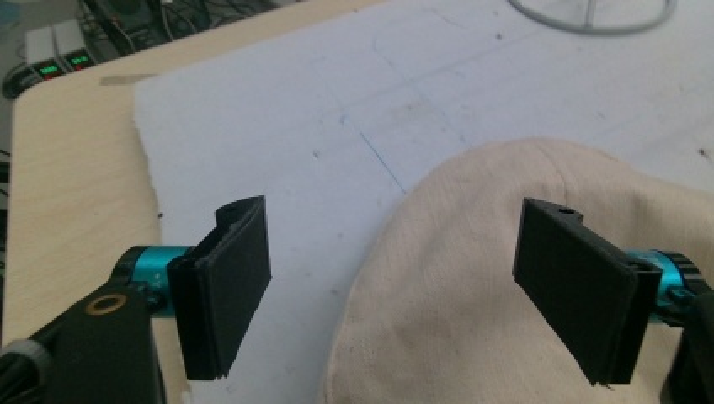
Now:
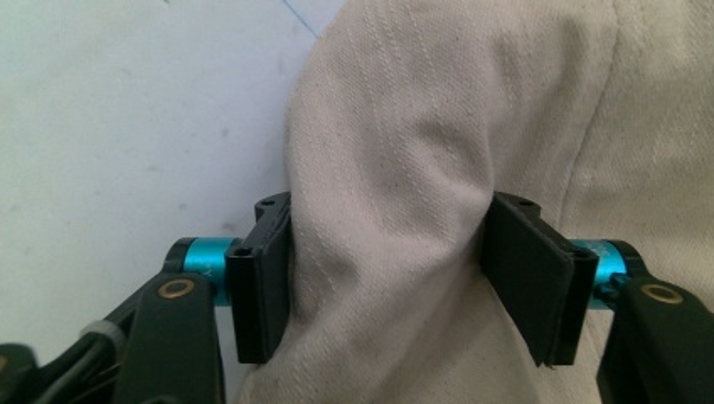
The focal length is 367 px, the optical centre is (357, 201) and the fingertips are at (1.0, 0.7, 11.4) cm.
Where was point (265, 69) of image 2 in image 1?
[369, 203]
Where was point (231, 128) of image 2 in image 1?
[344, 233]
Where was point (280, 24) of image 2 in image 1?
[382, 179]
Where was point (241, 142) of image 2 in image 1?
[349, 243]
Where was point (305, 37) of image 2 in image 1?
[396, 189]
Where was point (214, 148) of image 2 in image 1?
[332, 244]
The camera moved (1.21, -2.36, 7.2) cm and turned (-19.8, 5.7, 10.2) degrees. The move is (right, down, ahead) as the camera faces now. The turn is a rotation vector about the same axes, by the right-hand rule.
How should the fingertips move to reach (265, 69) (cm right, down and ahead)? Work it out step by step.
In image 1: (369, 203)
Lens distortion: small
Without the rotation = (369, 203) rotated by (19.8, -5.7, -10.2) degrees = (320, 73)
Disparity in x = 320 − 265 = 55 px
Pixels from centre = 320 − 357 = -37 px
Depth = (focal length × move right − pixels from centre × move ahead) ÷ disparity = (367 × 1.21 − (-37) × 7.2) ÷ 55 = (444.07 − (-266.4)) ÷ 55 = 710.47 ÷ 55 = 12.9 cm
Right of the camera = (x − centre x) × depth ÷ focal length = (265 − 357) × 12.9 ÷ 367 = -3.2 cm
Down from the camera = (y − centre y) × depth ÷ focal length = (69 − 201) × 12.9 ÷ 367 = -4.6 cm
From the fingertips = (right, down, depth) − fingertips = (-3.2, -4.6, 12.9) − (1.0, 0.7, 11.4) = (-4.2, -5.3, 1.5) cm
If I closed now, would that point be between the fingertips? no
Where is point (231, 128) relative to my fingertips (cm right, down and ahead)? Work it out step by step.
In image 1: (344, 233)
Lens distortion: small
Without the rotation = (344, 233) rotated by (19.8, -5.7, -10.2) degrees = (301, 110)
Disparity in x = 301 − 231 = 70 px
Pixels from centre = 301 − 357 = -56 px
Depth = (focal length × move right − pixels from centre × move ahead) ÷ disparity = (367 × 1.21 − (-56) × 7.2) ÷ 70 = (444.07 − (-403.2)) ÷ 70 = 847.27 ÷ 70 = 12.1 cm
Right of the camera = (x − centre x) × depth ÷ focal length = (231 − 357) × 12.1 ÷ 367 = -4.2 cm
Down from the camera = (y − centre y) × depth ÷ focal length = (128 − 201) × 12.1 ÷ 367 = -2.4 cm
From the fingertips = (right, down, depth) − fingertips = (-4.2, -2.4, 12.1) − (1.0, 0.7, 11.4) = (-5.2, -3.1, 0.7) cm
If I closed now, would that point be between the fingertips? no
